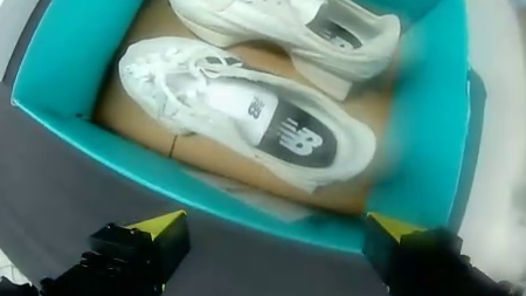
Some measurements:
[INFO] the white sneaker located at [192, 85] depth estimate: 7.9 inches
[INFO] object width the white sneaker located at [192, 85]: 2.7 inches
